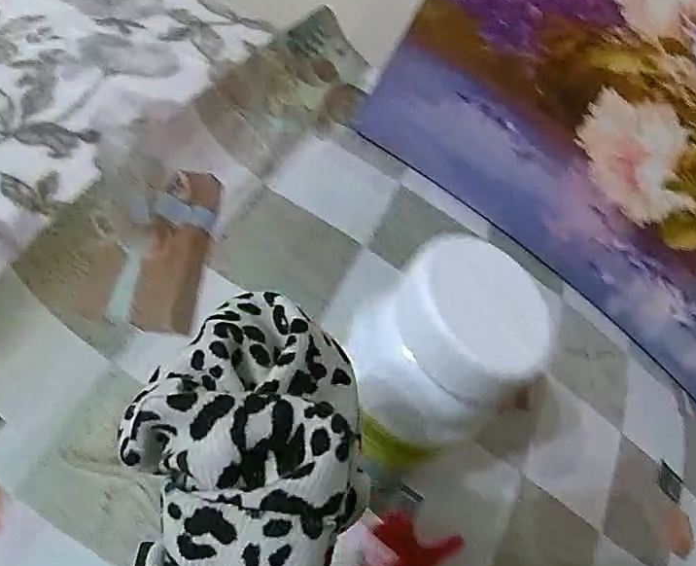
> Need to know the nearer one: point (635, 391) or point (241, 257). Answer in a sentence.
Between point (635, 391) and point (241, 257), the one closer to the camera is point (241, 257).
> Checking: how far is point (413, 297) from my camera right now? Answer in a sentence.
Relative to the camera, point (413, 297) sits at a depth of 170mm.
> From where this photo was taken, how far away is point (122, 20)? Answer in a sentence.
The distance from the camera to point (122, 20) is 361mm.
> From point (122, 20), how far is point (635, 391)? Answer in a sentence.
Taking depth into account, point (122, 20) and point (635, 391) are 408mm apart.
